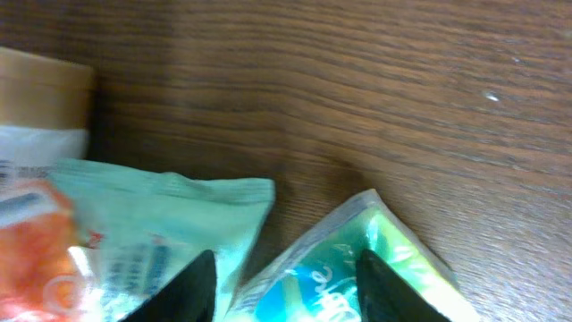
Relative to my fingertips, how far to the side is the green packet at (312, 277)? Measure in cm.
Just about 1.0 cm right.
